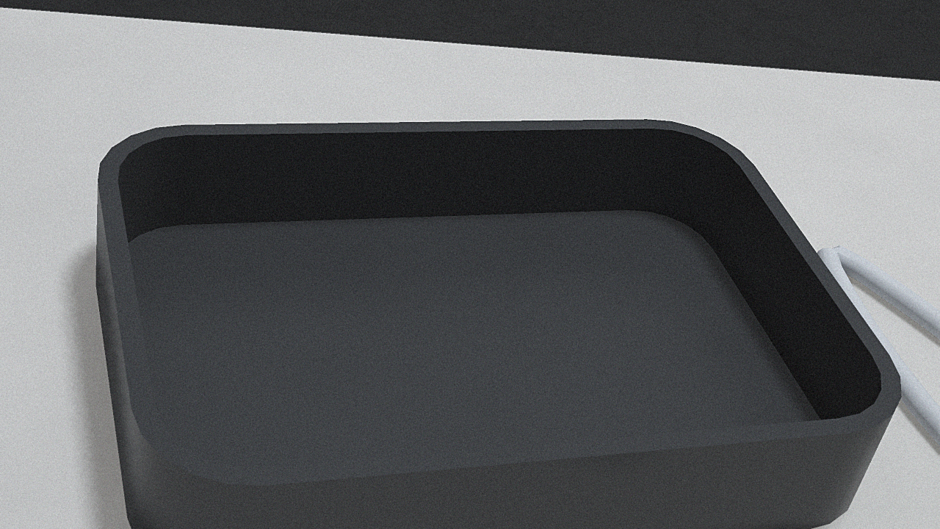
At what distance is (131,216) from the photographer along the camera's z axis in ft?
1.058

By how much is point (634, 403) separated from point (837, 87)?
17.3 cm

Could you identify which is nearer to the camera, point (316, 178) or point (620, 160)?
point (316, 178)

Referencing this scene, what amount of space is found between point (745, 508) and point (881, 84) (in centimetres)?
20.8

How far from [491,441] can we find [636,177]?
95mm

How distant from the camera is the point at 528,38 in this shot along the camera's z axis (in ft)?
6.989

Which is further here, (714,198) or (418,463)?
(714,198)

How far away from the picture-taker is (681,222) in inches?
14.52

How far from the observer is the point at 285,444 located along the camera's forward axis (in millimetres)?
286

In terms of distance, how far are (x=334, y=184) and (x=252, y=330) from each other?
0.045m

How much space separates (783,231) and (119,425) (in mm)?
150

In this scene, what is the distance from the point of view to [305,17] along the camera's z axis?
6.791ft

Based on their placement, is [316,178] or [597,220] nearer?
[316,178]

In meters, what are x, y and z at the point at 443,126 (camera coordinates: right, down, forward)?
(-0.006, -0.032, 0.340)

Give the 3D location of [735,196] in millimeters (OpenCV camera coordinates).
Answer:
(63, -16, 350)

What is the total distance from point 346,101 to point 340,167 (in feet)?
0.198

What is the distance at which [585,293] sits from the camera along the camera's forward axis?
0.340 metres

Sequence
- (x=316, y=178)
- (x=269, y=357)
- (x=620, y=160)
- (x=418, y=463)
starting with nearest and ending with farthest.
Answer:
(x=418, y=463), (x=269, y=357), (x=316, y=178), (x=620, y=160)

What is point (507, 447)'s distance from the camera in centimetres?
26.1

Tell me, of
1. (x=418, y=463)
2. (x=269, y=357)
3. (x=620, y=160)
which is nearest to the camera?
(x=418, y=463)

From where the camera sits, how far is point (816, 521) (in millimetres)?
296

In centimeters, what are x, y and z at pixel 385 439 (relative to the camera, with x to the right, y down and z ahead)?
(-1.7, 3.5, 29.2)

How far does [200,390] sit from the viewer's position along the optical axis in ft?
0.965
